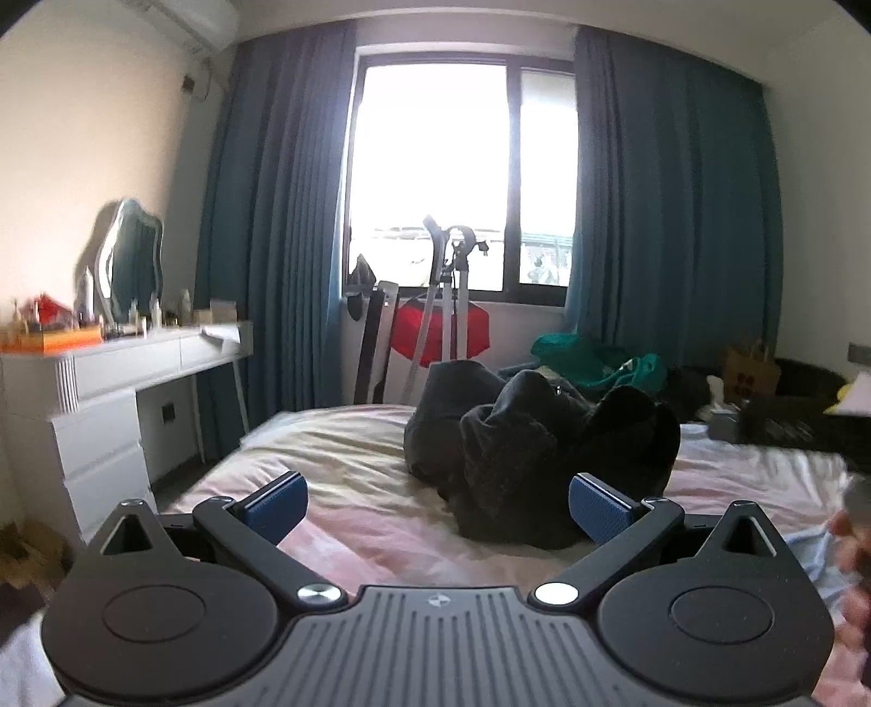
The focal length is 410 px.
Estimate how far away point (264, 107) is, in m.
1.764
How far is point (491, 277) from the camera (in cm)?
209.1
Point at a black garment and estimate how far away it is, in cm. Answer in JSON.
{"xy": [503, 460], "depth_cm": 43.6}
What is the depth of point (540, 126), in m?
1.905
